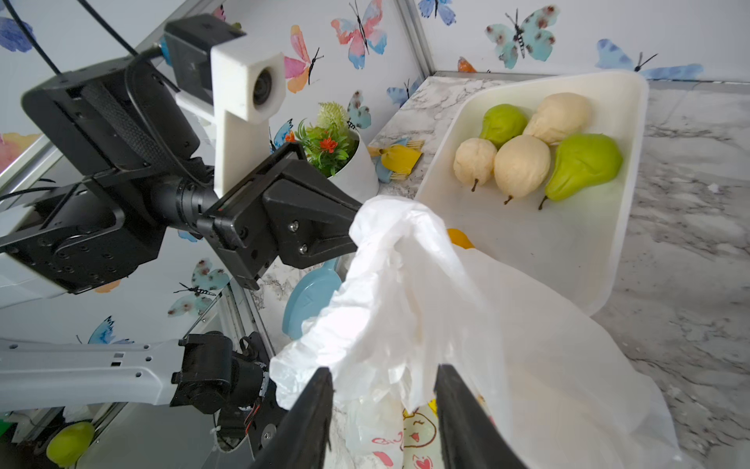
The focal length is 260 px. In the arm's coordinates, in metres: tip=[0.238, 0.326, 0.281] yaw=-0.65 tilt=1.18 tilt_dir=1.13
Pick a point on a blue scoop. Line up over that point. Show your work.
Blue scoop: at (311, 295)
Going straight down, the gripper lands at: (492, 431)
Gap right in the picture ≈ -0.282 m
Gap up in the picture ≈ 0.206 m
Picture right, in the arm's axes = (cos(yaw), sin(yaw)) = (cos(-0.65), sin(-0.65)) = (0.796, -0.605)
Picture up, in the arm's axes = (-sin(yaw), cos(yaw)) = (0.605, 0.796)
Move = gap right × picture right + gap up × picture up = -0.282 × (0.796, -0.605) + 0.206 × (0.605, 0.796) = (-0.100, 0.335) m
New position = tip + move = (0.238, 0.326) + (-0.100, 0.335) = (0.138, 0.661) m
Length of the move = √((-0.100)² + 0.335²) = 0.350 m
Lined up to begin with (within 0.02 m)? 0.350 ≥ 0.02, so no
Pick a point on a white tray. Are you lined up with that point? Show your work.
White tray: at (561, 243)
Going straight down, the gripper lands at: (492, 431)
Gap right in the picture ≈ 0.134 m
Gap up in the picture ≈ 0.185 m
Picture right, in the arm's axes = (cos(yaw), sin(yaw)) = (cos(-0.65), sin(-0.65)) = (0.796, -0.605)
Picture up, in the arm's axes = (-sin(yaw), cos(yaw)) = (0.605, 0.796)
Move = gap right × picture right + gap up × picture up = 0.134 × (0.796, -0.605) + 0.185 × (0.605, 0.796) = (0.219, 0.066) m
New position = tip + move = (0.238, 0.326) + (0.219, 0.066) = (0.457, 0.392) m
Length of the move = √(0.219² + 0.066²) = 0.229 m
Lined up (within 0.02 m)? 0.229 ≥ 0.02, so no
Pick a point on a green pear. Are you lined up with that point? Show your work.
Green pear: at (587, 158)
Going straight down, the gripper lands at: (492, 431)
Gap right in the picture ≈ 0.187 m
Gap up in the picture ≈ 0.253 m
Picture right, in the arm's axes = (cos(yaw), sin(yaw)) = (cos(-0.65), sin(-0.65)) = (0.796, -0.605)
Picture up, in the arm's axes = (-sin(yaw), cos(yaw)) = (0.605, 0.796)
Move = gap right × picture right + gap up × picture up = 0.187 × (0.796, -0.605) + 0.253 × (0.605, 0.796) = (0.302, 0.088) m
New position = tip + move = (0.238, 0.326) + (0.302, 0.088) = (0.540, 0.414) m
Length of the move = √(0.302² + 0.088²) = 0.315 m
Lined up (within 0.02 m)? 0.315 ≥ 0.02, so no
